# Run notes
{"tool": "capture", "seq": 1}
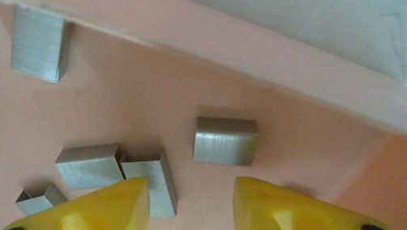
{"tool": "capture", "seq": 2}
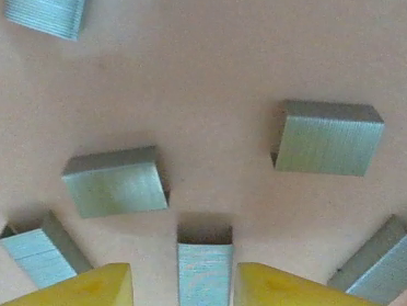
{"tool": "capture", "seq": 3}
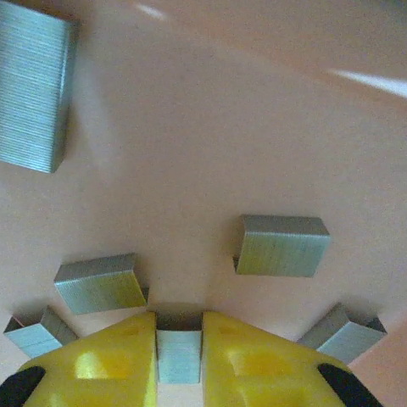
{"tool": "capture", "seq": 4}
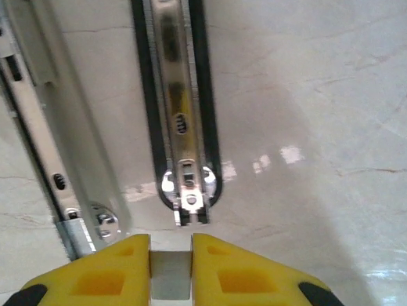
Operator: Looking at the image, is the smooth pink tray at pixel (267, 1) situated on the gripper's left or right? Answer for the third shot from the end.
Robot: Right
